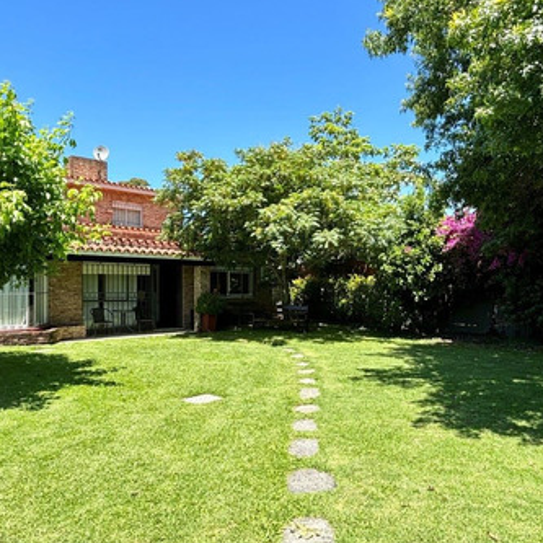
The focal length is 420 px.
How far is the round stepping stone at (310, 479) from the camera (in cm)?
333.2
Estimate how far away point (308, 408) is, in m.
5.328
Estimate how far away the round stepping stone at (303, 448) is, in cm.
403.9
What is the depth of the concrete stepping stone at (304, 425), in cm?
464.1
